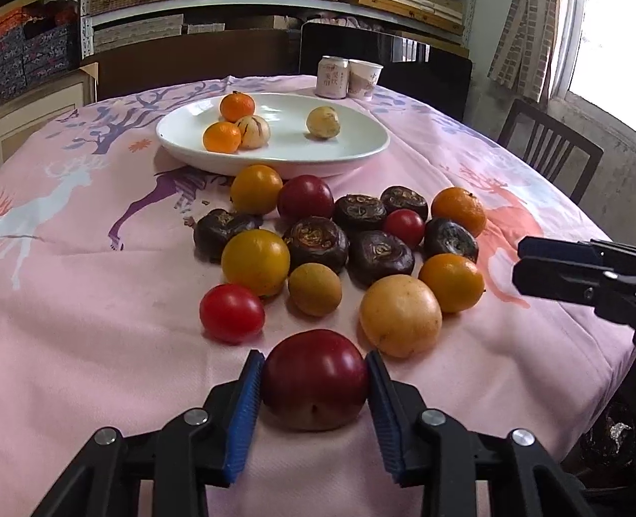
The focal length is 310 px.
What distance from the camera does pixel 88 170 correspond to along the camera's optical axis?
263mm

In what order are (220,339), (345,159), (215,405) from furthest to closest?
(345,159) > (220,339) > (215,405)

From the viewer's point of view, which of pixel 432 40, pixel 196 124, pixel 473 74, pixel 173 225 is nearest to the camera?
pixel 173 225

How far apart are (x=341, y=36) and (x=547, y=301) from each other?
1.333 meters

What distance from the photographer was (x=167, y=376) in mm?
120

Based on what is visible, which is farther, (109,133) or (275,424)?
(109,133)

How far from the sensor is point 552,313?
0.569 ft

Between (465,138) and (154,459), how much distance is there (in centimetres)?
56.2

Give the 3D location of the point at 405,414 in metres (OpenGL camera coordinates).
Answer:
(0.025, -0.044, -0.078)

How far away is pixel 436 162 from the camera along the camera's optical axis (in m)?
0.360

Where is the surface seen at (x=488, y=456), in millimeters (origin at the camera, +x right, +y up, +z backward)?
(46, -51, -60)

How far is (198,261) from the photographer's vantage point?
0.600ft

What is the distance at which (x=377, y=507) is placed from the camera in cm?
8.1

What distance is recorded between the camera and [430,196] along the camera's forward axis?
287 mm

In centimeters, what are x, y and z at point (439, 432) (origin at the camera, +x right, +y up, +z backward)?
(3.2, -4.4, -6.6)

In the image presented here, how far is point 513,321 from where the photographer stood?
0.163m

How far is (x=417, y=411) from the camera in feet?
0.257

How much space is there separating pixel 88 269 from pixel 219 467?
172mm

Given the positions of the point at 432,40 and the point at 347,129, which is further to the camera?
the point at 432,40

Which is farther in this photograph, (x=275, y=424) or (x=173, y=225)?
(x=173, y=225)

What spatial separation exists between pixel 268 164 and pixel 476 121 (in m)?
1.760

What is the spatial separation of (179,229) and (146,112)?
368 millimetres

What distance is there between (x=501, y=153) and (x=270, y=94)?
0.386 meters
